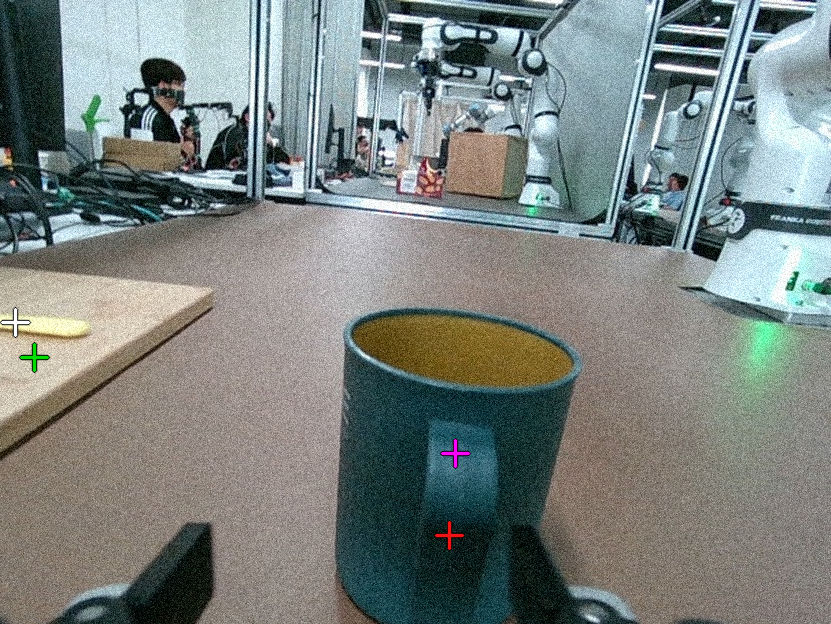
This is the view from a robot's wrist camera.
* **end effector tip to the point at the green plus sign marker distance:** 26.6cm.
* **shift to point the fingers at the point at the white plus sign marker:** Left by 24.8cm / up by 5.3cm.
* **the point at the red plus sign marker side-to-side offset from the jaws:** Right by 2.4cm.
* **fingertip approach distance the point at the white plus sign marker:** 19.7cm.
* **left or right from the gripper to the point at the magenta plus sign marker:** Right.
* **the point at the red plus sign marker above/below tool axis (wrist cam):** Up by 1.4cm.
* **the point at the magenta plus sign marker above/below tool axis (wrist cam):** Up by 3.4cm.
